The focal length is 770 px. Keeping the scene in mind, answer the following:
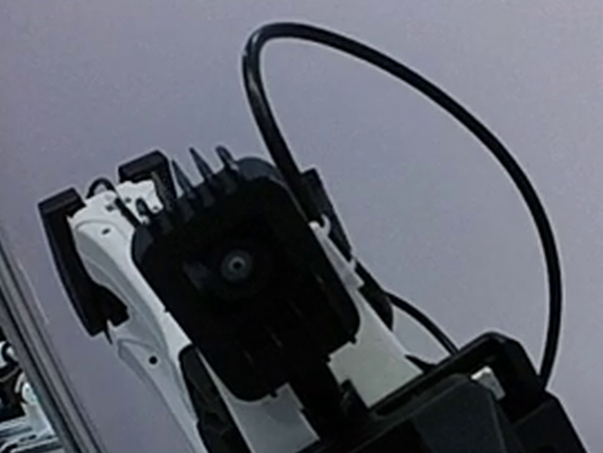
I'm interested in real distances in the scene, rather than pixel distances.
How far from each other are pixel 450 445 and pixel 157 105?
1.728ft

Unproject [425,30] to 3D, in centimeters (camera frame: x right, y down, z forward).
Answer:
(9.7, -15.9, 60.2)

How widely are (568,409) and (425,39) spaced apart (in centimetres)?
36.2

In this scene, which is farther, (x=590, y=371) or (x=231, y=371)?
(x=590, y=371)

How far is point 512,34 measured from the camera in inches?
23.42

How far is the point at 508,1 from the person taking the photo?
0.588 meters

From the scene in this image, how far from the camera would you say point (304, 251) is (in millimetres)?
164

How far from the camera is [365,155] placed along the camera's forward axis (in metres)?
0.632

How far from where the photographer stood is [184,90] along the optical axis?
639mm

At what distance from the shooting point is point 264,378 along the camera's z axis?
171 millimetres

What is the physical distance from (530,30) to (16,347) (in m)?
0.551

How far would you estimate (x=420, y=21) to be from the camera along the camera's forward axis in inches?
23.66

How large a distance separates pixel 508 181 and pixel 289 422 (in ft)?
1.536

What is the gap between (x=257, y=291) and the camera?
0.163 meters

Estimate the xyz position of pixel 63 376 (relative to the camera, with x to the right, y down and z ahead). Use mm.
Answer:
(-236, 143, 727)

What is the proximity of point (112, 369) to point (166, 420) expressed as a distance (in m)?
0.073

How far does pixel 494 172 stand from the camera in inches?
24.52

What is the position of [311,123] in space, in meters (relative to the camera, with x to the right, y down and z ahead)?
(0.008, -0.084, 0.630)

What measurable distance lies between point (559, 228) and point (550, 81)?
4.99 inches
